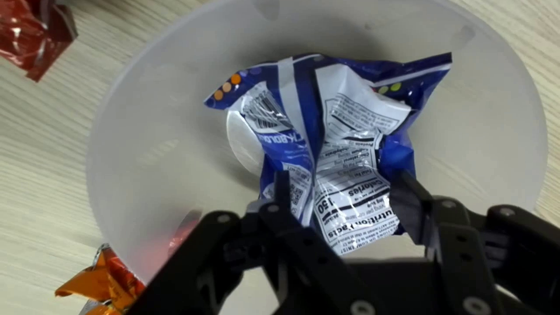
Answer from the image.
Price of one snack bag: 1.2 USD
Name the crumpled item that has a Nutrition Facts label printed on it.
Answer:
A blue and white snack bag
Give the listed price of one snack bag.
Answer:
1.2 USD
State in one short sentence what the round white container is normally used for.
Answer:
It is normally used for holding food or other small items.
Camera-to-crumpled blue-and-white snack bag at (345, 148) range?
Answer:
~168 mm
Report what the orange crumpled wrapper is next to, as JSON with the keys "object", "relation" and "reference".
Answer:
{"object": "orange crumpled wrapper", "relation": "next to", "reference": "white bowl"}
